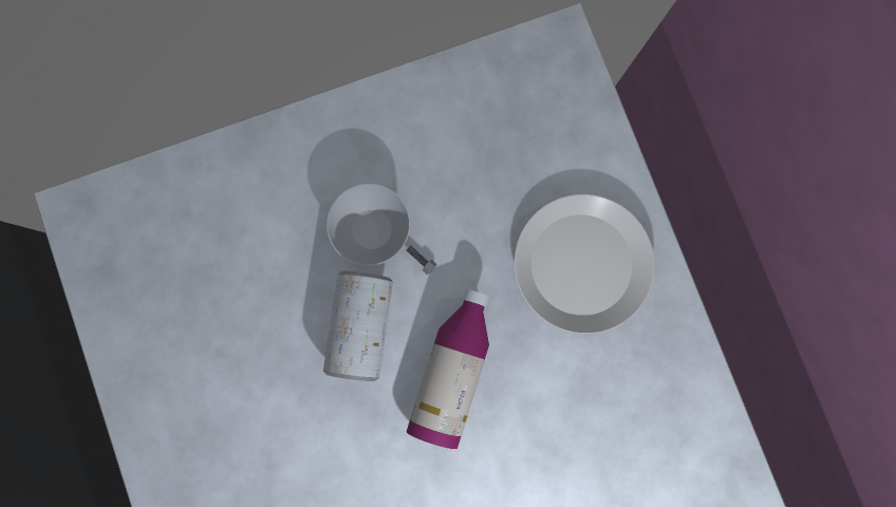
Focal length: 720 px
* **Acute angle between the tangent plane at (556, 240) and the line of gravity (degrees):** 90
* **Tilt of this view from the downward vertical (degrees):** 7
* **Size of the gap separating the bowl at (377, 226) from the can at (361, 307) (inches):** 0.4
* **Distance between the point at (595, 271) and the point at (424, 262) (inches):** 8.3
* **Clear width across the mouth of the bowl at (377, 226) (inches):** 3.8
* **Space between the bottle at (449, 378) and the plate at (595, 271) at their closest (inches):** 1.5
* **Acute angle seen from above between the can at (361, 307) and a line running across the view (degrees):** 82
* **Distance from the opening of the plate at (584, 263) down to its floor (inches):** 0.7
